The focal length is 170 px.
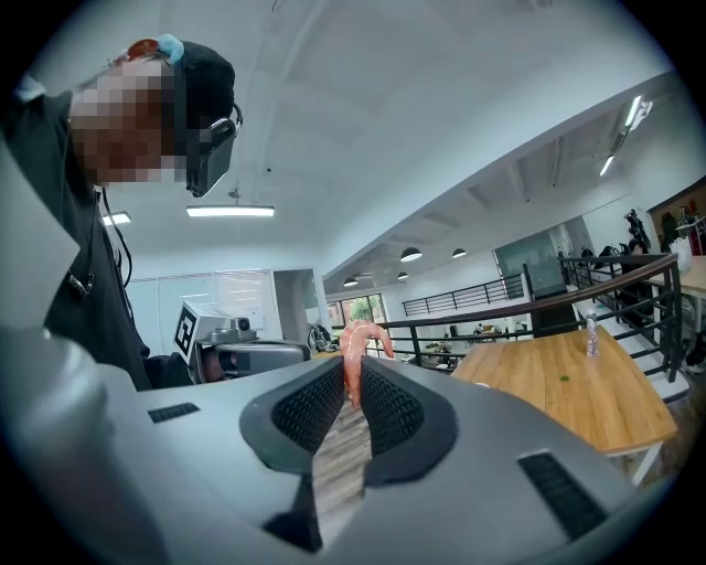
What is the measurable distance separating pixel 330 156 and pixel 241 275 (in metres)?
2.283

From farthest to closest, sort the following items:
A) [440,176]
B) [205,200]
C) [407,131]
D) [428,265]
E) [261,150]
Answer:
[428,265]
[205,200]
[261,150]
[407,131]
[440,176]

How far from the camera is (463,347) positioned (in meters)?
6.331

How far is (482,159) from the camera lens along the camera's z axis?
0.830m

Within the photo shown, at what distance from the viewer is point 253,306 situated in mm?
2441

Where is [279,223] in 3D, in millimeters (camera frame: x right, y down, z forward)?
(-1320, -1064, 2916)

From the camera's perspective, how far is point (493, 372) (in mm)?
642

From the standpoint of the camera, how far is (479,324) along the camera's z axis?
21.677ft

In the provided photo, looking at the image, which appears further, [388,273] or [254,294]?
[388,273]

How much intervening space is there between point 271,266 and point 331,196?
5.229 feet

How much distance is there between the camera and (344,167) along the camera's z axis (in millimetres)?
2211

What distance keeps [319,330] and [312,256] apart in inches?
61.19

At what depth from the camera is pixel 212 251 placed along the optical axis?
2.281 meters

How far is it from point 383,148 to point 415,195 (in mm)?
849

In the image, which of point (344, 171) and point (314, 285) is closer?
point (344, 171)

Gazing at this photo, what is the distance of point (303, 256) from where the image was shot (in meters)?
3.048

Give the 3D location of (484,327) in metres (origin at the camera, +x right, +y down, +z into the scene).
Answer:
(6.307, 2.206, 6.432)
